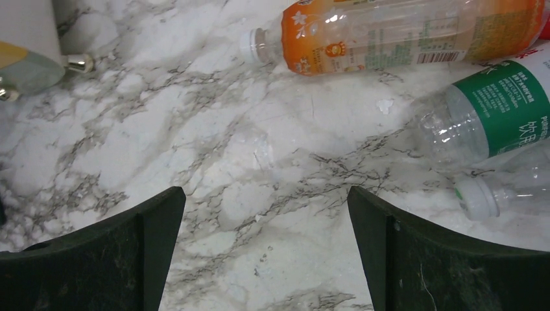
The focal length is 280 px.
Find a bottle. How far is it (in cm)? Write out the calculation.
Position in the image: (482, 118)
Edges: (474, 74), (507, 151)
Size in pixels = √((507 - 474)² + (151 - 74)²) = 84 px
Actual size ≈ 5.9 cm
Depth = focal length · actual size / size in pixels = 280 · 5.9 / 84 = 19.7 cm
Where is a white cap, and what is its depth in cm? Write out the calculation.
Position in the image: (478, 203)
Edges: (468, 178), (484, 219)
Size in pixels = √((484 - 468)² + (219 - 178)²) = 44 px
Actual size ≈ 3.3 cm
Depth = focal length · actual size / size in pixels = 280 · 3.3 / 44 = 21.0 cm
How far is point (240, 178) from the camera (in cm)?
32.0
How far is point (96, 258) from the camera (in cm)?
7.7
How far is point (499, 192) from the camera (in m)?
0.217
